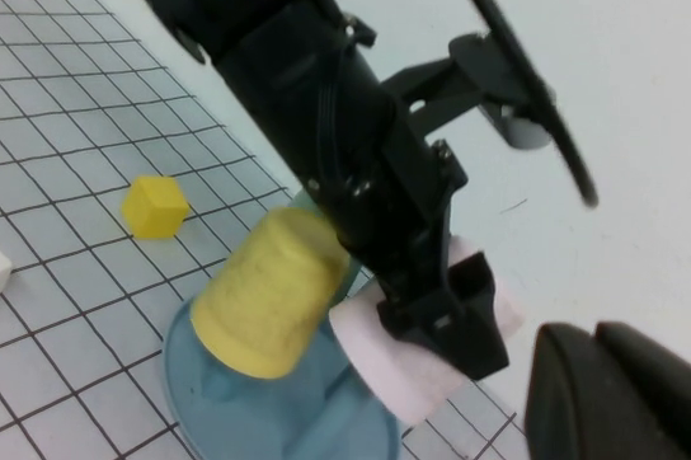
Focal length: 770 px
The yellow cube measures 0.048 m across.
Comparing the cup and the stand, the more distant object is the stand.
